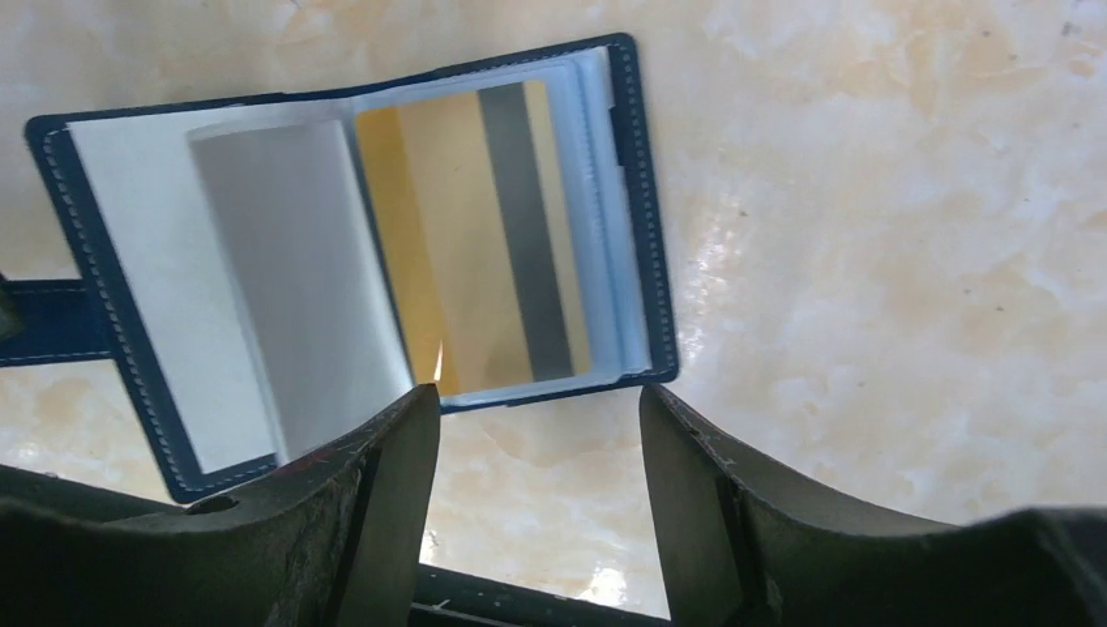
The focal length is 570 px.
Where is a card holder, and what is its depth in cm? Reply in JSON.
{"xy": [197, 477], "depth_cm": 15.7}
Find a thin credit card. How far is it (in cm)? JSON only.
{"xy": [458, 150], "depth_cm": 15.8}
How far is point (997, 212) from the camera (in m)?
0.170
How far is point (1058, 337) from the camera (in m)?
0.180
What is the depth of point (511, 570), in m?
0.205
